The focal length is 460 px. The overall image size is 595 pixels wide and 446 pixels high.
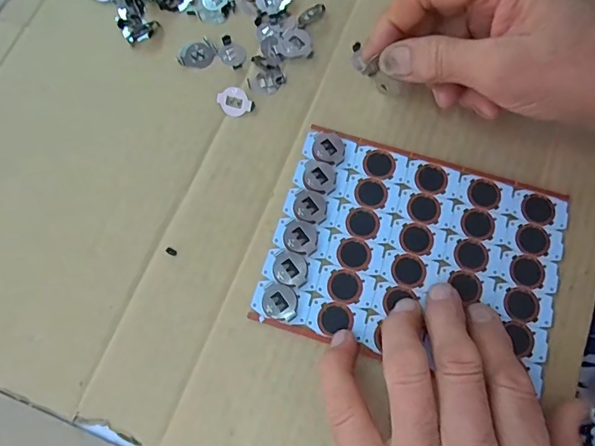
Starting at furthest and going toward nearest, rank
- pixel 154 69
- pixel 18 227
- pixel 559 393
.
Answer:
pixel 154 69, pixel 18 227, pixel 559 393

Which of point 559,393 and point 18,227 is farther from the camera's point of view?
point 18,227

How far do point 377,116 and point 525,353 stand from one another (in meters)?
0.151

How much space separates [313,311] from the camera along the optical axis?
9.41 inches

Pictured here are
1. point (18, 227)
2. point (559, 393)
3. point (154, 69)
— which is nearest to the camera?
point (559, 393)

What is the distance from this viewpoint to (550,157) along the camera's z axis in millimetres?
266

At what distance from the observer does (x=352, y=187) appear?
0.258 metres

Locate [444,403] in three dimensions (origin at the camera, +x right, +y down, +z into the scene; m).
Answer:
(0.058, 0.071, 0.183)

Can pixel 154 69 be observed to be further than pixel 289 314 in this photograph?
Yes

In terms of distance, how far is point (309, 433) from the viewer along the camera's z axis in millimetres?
225

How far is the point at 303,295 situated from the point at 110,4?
0.221m

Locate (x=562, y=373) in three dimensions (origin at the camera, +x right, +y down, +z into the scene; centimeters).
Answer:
(13.2, 7.5, 23.0)

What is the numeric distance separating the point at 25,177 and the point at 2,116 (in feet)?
0.150

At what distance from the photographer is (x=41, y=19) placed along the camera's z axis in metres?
0.297

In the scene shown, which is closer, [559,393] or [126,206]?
[559,393]

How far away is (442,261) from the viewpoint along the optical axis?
0.247m

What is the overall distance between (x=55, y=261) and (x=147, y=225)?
52mm

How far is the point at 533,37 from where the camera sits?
7.98 inches

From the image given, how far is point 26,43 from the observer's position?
29.2cm

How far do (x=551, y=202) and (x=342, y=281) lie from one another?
0.124 meters

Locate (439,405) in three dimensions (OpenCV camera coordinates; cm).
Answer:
(5.6, 7.3, 18.4)

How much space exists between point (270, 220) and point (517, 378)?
140mm

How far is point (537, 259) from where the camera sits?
246mm
